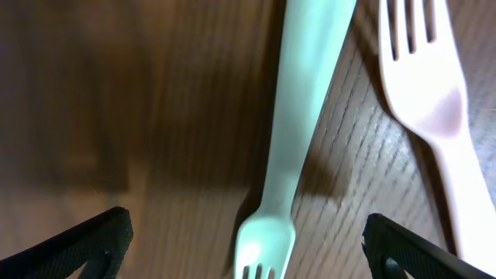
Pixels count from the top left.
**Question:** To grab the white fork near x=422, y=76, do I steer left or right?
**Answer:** Right

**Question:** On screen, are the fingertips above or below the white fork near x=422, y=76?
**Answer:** Below

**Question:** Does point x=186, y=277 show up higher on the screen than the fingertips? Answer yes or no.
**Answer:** No

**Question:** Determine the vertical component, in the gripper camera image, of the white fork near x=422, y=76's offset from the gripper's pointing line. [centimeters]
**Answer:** Up 5.4 centimeters

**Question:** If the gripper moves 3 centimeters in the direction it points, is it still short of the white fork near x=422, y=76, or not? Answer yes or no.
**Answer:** No

